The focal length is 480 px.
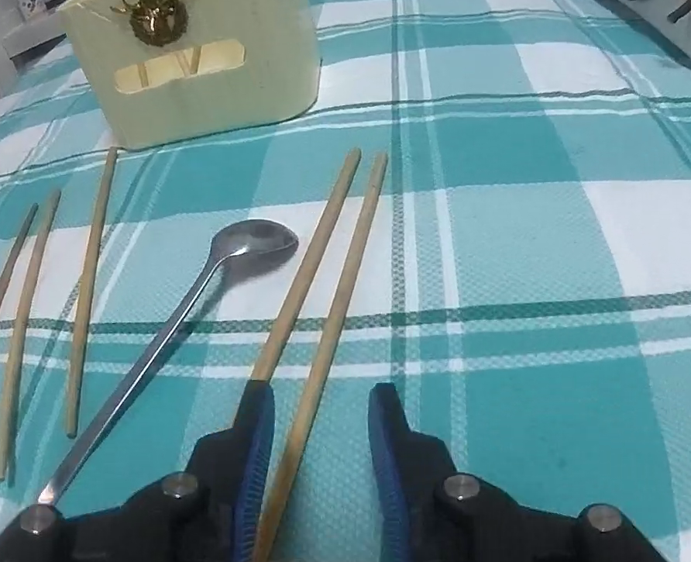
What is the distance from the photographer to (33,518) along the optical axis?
0.204ft

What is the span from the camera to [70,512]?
0.149 metres

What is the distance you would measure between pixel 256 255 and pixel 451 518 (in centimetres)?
17.2

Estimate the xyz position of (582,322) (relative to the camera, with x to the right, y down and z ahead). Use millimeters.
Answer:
(94, 17, 172)

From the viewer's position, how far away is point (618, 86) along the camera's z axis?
280 millimetres

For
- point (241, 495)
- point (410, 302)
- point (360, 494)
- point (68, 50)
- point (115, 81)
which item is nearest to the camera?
point (241, 495)

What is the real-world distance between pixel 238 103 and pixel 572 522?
0.980 ft

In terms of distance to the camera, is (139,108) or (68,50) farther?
(68,50)

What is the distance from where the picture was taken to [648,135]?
0.791ft

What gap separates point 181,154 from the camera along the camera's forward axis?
302 millimetres

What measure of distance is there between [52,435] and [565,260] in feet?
0.782

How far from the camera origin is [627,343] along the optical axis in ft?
0.531

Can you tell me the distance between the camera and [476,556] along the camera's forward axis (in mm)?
64

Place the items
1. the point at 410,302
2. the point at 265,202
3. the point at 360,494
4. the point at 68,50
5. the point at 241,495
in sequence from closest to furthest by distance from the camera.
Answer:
the point at 241,495 < the point at 360,494 < the point at 410,302 < the point at 265,202 < the point at 68,50

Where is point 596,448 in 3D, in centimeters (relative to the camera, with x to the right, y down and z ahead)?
(8.6, 5.7, 13.9)

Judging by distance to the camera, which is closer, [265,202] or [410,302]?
[410,302]

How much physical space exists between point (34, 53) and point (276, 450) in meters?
0.995

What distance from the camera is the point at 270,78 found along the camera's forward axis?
28.5cm

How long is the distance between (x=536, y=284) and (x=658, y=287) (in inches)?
2.27

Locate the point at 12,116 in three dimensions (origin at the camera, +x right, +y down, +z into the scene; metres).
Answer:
(-0.420, -0.208, 0.471)

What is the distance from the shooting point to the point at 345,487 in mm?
148

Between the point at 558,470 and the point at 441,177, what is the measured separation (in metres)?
0.158
